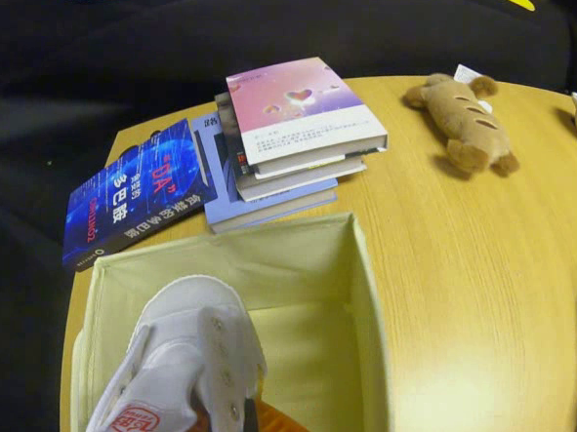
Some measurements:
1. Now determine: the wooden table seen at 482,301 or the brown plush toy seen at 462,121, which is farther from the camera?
The brown plush toy is more distant.
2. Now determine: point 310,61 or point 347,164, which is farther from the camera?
Point 310,61 is more distant.
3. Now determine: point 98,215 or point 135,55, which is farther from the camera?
Point 135,55 is more distant.
